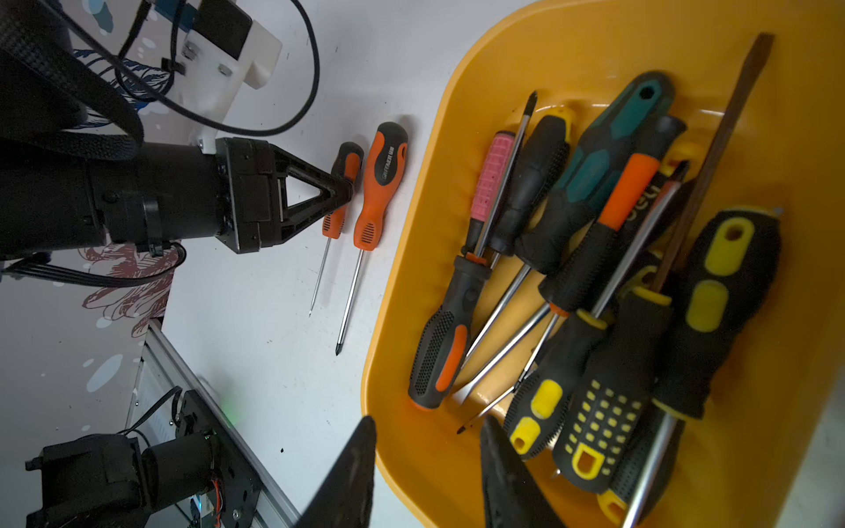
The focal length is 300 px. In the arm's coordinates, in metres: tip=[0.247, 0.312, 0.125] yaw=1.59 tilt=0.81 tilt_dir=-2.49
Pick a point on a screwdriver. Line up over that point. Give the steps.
Screwdriver: at (385, 158)
Where the gripper would land: (516, 373)
Gap right in the image ≈ -0.085 m
Gap up in the image ≈ 0.146 m
Image right, in the arm's axes = (cos(yaw), sin(yaw)) = (cos(1.59), sin(1.59)) = (-0.019, 1.000)
Image up, in the arm's axes = (-sin(yaw), cos(yaw)) = (-1.000, -0.019)
Move = gap right * image right + gap up * image up = -0.085 * (-0.019, 1.000) + 0.146 * (-1.000, -0.019) = (-0.144, -0.088) m
Goal = tip + move = (0.247, 0.312) + (-0.144, -0.088) = (0.103, 0.224) m
Length of the move = sqrt((-0.144)^2 + (-0.088)^2) = 0.169 m
Already lined up (within 0.02 m)? 0.169 >= 0.02, so no
